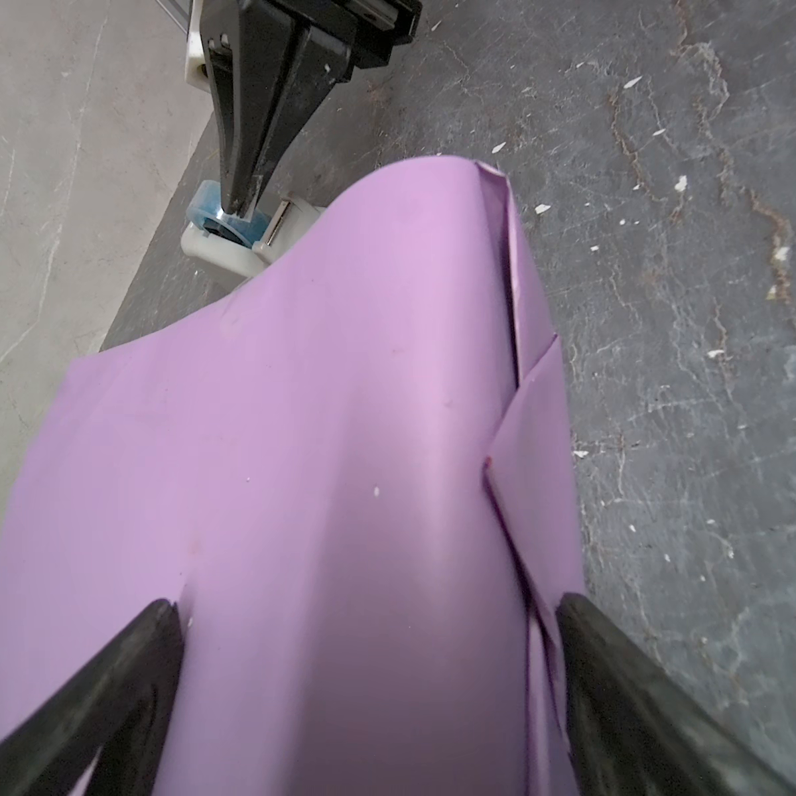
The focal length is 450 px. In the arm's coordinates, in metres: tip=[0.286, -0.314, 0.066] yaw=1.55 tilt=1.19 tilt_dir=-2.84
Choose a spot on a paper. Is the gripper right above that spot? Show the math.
Paper: at (317, 448)
Where the gripper would land: (364, 635)
Error right in the image ≈ 0.004 m
Error up in the image ≈ 0.030 m
Image right, in the arm's axes = (cos(yaw), sin(yaw)) = (cos(1.55), sin(1.55)) = (0.021, 1.000)
Image up, in the arm's axes = (-sin(yaw), cos(yaw)) = (-1.000, 0.021)
Move = error right × image right + error up × image up = 0.004 × (0.021, 1.000) + 0.030 × (-1.000, 0.021) = (-0.030, 0.005) m
Target = tip + move = (0.286, -0.314) + (-0.030, 0.005) = (0.256, -0.309) m
Distance to move = √((-0.030)² + 0.005²) = 0.030 m
Lined up (within 0.02 m)? 0.030 ≥ 0.02, so no
